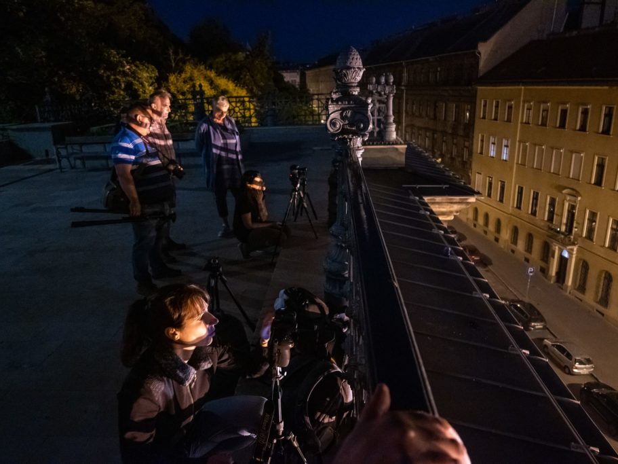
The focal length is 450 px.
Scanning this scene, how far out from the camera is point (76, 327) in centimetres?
434

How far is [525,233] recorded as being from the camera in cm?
2907

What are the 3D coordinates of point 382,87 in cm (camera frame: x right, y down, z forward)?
(144, -283, 886)

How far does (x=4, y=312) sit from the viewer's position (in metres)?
4.66

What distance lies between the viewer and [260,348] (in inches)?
109

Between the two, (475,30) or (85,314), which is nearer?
(85,314)

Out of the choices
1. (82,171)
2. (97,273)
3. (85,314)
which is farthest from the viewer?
(82,171)

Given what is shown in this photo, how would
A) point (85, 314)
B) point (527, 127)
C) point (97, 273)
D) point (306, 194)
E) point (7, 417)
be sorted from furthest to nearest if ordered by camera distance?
point (527, 127)
point (306, 194)
point (97, 273)
point (85, 314)
point (7, 417)

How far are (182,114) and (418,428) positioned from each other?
60.7ft

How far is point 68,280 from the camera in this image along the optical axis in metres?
5.43

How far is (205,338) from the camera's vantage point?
2.25m

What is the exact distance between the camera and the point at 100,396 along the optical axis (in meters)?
3.35

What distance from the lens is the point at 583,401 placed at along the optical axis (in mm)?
14309

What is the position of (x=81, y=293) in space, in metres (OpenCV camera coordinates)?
(-2.58, 0.70, 5.06)

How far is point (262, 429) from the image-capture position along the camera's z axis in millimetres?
2117

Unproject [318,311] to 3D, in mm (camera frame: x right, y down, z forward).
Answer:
(60, 504, 2853)

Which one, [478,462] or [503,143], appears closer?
[478,462]

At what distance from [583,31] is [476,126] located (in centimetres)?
883

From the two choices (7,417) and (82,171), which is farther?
(82,171)

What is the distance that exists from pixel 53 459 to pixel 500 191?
107 ft

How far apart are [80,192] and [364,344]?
407 inches

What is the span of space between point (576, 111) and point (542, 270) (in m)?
9.45

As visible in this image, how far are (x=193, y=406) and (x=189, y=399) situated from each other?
8 centimetres
